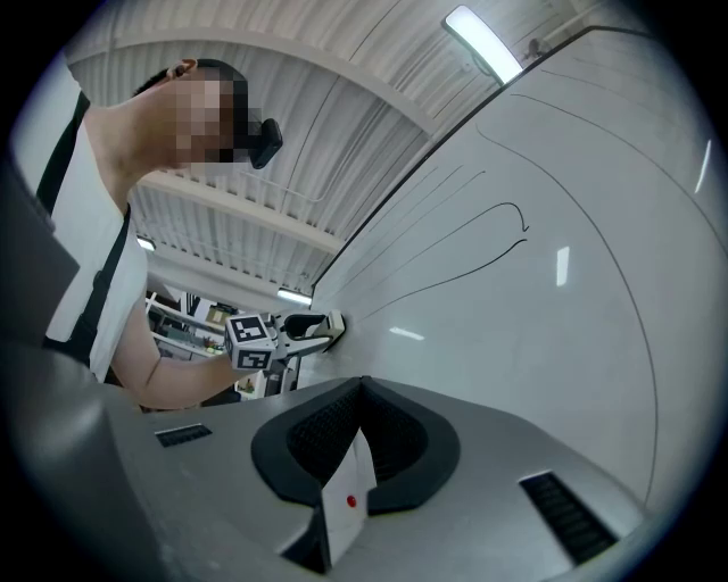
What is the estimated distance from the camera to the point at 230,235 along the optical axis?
209.7cm

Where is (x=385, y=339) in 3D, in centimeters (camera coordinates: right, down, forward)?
(3.2, 8.2, 25.9)

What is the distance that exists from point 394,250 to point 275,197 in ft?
6.386

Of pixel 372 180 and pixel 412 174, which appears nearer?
pixel 412 174

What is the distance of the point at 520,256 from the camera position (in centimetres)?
12.8

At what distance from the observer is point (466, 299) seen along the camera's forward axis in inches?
6.56

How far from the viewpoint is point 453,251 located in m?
0.202

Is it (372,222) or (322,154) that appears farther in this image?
(322,154)

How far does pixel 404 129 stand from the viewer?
107.4 cm

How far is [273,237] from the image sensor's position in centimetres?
217.4

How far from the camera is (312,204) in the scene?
5.792 feet

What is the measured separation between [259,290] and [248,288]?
9.02 inches

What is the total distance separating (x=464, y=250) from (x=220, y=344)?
3.397 meters

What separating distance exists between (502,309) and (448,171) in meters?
0.259

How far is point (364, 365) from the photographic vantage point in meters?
0.276

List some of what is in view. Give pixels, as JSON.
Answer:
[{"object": "board", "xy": [546, 297]}]

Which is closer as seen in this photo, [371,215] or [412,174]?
[412,174]

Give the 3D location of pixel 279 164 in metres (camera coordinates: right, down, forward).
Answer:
(-0.817, -1.172, 1.340)
